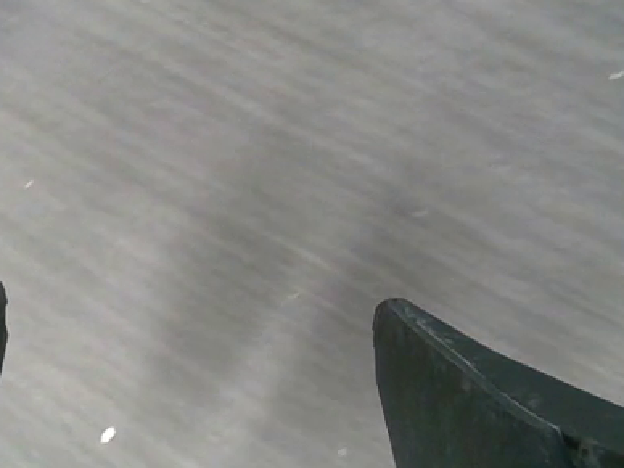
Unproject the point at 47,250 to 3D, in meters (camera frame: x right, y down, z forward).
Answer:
(-0.097, 0.006, 0.244)

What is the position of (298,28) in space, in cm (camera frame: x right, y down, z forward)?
(-0.6, -7.0, 23.9)

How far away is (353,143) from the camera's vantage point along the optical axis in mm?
235

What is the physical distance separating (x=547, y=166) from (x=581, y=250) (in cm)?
2.7

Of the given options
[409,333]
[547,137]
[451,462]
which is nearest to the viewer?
[451,462]

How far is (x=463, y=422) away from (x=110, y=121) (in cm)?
18.2

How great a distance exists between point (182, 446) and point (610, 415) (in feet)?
0.574

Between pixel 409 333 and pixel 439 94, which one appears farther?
pixel 439 94

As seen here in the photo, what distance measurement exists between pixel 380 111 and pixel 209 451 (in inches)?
5.03

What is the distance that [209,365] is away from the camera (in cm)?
23.7

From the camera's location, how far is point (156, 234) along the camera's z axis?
0.789 feet

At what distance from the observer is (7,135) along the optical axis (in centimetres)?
24.8

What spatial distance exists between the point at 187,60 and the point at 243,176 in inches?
1.84

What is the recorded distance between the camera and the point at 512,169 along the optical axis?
23.0 centimetres

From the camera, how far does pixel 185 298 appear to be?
0.238 meters

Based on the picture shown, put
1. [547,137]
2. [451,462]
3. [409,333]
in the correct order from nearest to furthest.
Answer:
[451,462], [409,333], [547,137]

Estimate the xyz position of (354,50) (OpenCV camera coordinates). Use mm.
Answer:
(13, -61, 237)

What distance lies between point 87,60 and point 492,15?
0.459 feet

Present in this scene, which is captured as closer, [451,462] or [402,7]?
[451,462]

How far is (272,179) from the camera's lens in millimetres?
237

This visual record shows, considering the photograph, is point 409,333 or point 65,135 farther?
point 65,135

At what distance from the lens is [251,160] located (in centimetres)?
23.9

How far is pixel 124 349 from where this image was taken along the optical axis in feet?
0.787
